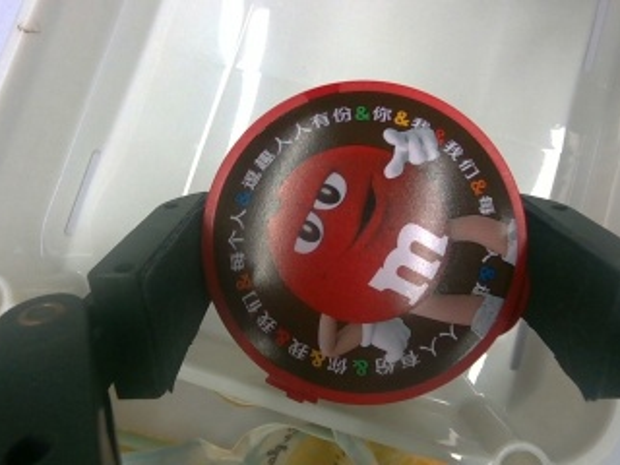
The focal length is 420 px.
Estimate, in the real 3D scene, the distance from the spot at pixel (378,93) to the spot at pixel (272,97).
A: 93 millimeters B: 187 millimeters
A: 93 millimeters
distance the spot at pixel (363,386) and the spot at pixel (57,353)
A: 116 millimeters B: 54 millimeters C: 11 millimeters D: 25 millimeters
B: 54 millimeters
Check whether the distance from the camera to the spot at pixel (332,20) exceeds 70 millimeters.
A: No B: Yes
B: Yes
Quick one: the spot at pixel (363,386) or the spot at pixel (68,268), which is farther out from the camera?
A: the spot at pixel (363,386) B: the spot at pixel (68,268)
B: the spot at pixel (68,268)
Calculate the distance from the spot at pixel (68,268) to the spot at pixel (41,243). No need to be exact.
14 millimeters
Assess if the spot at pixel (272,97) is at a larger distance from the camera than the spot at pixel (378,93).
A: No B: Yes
B: Yes
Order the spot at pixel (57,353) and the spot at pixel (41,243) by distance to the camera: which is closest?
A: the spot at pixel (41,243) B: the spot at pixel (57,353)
B: the spot at pixel (57,353)
